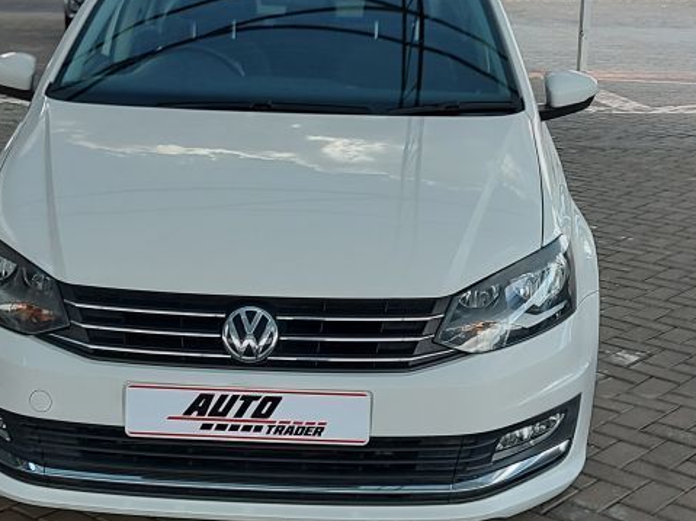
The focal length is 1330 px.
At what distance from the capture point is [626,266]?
21.0ft

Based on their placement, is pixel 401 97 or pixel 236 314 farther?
pixel 401 97

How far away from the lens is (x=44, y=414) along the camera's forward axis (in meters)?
3.02

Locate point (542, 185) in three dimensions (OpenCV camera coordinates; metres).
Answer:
(0.52, -0.20, 3.58)

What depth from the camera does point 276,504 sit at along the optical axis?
303cm

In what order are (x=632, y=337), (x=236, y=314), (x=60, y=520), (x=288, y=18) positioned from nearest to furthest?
(x=236, y=314) → (x=60, y=520) → (x=288, y=18) → (x=632, y=337)

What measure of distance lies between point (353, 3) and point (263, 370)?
1905 millimetres

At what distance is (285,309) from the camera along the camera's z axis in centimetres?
301

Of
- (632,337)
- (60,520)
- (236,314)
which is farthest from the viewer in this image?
(632,337)

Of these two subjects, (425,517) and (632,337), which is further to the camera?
(632,337)

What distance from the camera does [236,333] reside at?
3.00 m

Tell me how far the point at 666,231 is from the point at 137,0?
366 centimetres

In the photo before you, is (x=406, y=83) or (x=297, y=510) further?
(x=406, y=83)

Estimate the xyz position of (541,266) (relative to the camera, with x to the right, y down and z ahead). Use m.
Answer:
(0.47, 0.01, 3.25)

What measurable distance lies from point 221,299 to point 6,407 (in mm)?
563

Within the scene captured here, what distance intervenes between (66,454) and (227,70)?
1.60 metres

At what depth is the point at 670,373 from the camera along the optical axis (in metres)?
4.92

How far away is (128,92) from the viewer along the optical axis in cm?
408

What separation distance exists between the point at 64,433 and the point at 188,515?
34 centimetres

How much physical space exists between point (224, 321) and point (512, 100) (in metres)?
1.53

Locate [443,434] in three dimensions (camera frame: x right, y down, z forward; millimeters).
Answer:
(216, 394, 3027)

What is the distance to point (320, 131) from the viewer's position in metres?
3.80

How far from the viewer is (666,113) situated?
11.4 m
